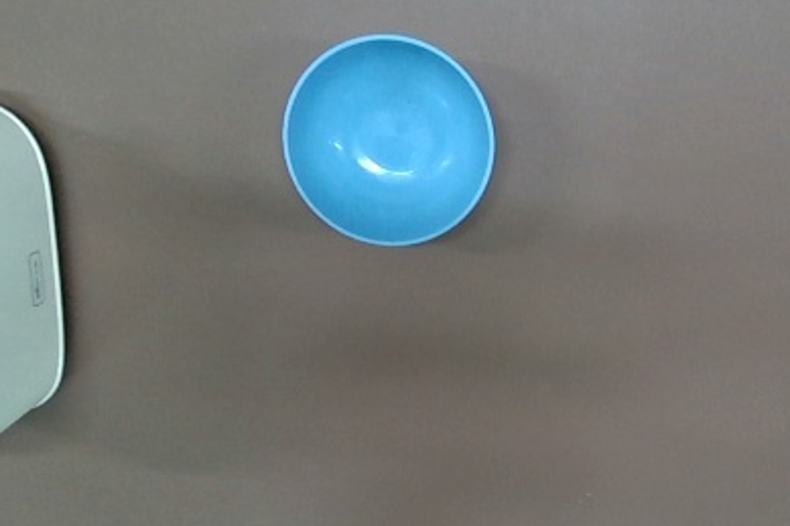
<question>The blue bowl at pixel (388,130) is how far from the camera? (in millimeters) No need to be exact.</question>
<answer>544</answer>
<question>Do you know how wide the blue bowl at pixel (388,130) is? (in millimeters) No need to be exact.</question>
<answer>135</answer>
